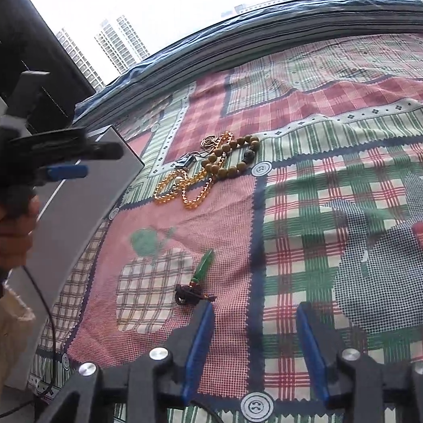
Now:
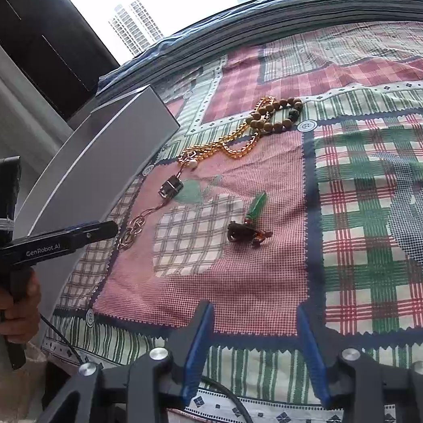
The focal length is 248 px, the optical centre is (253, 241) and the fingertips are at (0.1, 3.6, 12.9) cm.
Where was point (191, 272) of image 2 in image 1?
[146, 331]
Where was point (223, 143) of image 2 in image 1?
[180, 190]
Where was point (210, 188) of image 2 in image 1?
[165, 240]
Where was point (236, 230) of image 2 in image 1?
[181, 294]
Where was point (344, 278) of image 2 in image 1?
[283, 345]
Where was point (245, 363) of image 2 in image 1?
[194, 417]
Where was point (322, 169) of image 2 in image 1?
[269, 224]
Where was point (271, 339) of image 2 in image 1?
[216, 399]
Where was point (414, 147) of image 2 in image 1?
[374, 189]
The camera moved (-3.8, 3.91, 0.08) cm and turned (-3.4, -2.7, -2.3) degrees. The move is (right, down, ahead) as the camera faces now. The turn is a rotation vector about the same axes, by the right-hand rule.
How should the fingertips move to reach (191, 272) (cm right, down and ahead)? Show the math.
Match in image 1: (146, 331)
Lens distortion: too large to triangulate
Estimated depth ≈ 20.8 cm
Right of the camera = (x - centre x) × depth / focal length = (191 - 253) × 20.8 / 248 = -5.2 cm
Down from the camera = (y - centre y) × depth / focal length = (272 - 241) × 20.8 / 248 = 2.6 cm
Offset = (right, down, depth) - fingertips = (-5.2, 2.6, 20.8) - (0.1, 3.6, 12.9) = (-5.3, -1.0, 7.9) cm
Between the fingers? no
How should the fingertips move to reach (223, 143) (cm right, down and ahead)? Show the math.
Match in image 1: (180, 190)
Lens distortion: too large to triangulate
Estimated depth ≈ 30.0 cm
Right of the camera ≈ -3.9 cm
Down from the camera ≈ -12.6 cm
Offset = (right, down, depth) - fingertips = (-3.9, -12.6, 30.0) - (0.1, 3.6, 12.9) = (-4.0, -16.2, 17.1) cm
Between the fingers? no
